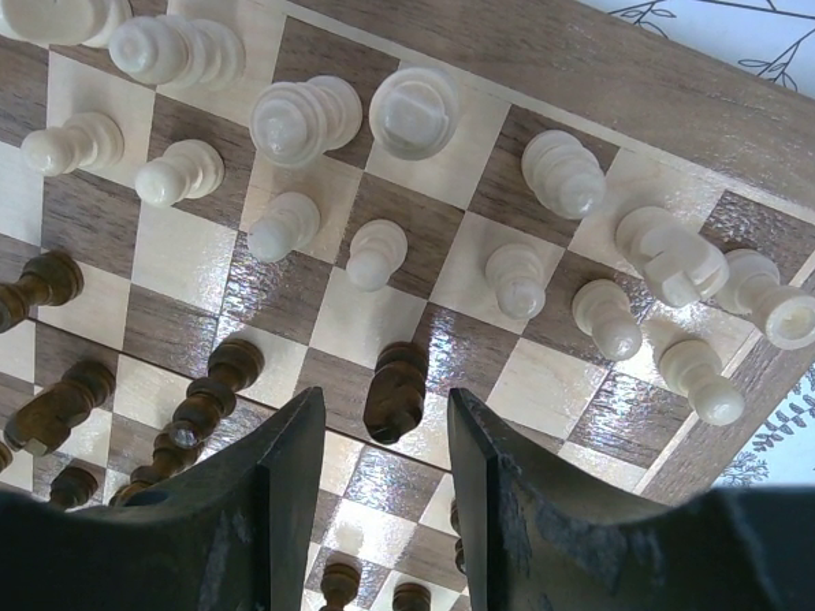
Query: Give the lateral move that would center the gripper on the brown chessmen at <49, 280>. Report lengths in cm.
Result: left by 10.3 cm
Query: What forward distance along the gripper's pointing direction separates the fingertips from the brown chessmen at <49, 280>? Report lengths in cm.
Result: about 3.7 cm
